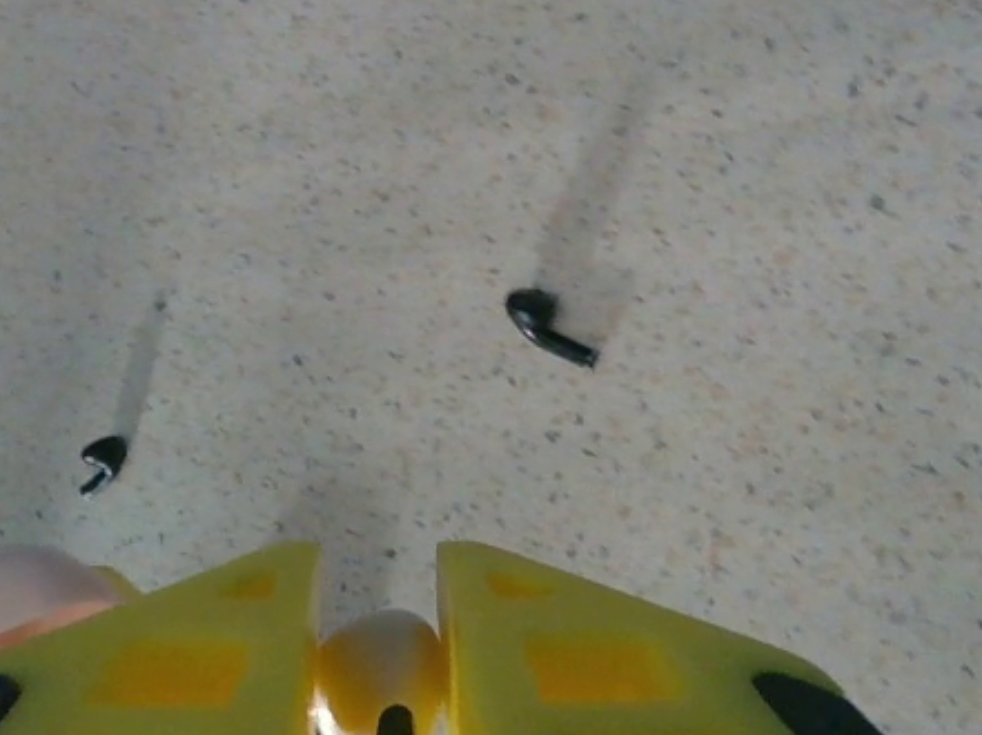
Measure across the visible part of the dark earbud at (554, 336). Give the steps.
Actual span ≈ 2.7 cm
Endpoints: (520, 291), (575, 363)
Span in pixels = √((575 − 520)² + (363 − 291)²) = 91 px
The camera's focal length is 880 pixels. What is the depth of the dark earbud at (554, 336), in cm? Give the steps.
Distance = focal length × actual span / span in pixels = 880 × 2.7 / 91 = 26.1 cm
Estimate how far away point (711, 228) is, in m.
0.248
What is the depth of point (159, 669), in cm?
7.1
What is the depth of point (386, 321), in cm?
30.1
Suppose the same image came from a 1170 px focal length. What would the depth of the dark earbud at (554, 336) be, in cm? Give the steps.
Distance = focal length × actual span / span in pixels = 1170 × 2.7 / 91 = 34.7 cm
